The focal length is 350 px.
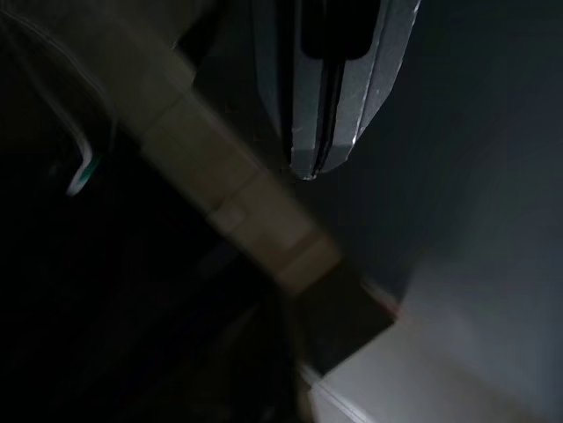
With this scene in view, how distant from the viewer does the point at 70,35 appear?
84.1 cm

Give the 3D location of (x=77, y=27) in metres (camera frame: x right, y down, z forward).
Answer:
(-0.497, -0.462, 0.839)

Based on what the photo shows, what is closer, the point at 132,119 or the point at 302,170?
the point at 302,170

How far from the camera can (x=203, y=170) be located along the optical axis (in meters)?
1.019

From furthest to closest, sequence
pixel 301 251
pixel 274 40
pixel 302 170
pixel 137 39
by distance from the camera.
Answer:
1. pixel 301 251
2. pixel 137 39
3. pixel 302 170
4. pixel 274 40

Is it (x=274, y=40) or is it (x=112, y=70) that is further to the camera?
(x=112, y=70)

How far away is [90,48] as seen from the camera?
33.51 inches

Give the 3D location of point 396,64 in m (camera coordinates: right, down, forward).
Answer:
(0.025, -0.033, 0.075)

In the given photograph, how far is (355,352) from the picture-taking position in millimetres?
869

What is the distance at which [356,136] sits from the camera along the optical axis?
0.086 m

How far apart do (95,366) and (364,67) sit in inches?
43.06

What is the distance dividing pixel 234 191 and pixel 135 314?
455 millimetres

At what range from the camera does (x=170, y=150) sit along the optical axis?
961 mm

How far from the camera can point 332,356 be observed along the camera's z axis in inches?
38.12

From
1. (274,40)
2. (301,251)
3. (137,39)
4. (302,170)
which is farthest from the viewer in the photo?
(301,251)

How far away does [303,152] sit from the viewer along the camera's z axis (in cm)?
9.2

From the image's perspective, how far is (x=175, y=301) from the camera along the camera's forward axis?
105.2 centimetres

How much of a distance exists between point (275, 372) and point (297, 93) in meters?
0.960

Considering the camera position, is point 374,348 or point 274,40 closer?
point 274,40

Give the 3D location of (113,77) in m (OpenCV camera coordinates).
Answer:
(-0.421, -0.350, 0.861)

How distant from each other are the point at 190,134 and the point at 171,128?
5.1 centimetres

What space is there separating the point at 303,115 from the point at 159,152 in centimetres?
95.5

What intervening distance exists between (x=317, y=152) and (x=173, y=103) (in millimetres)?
913
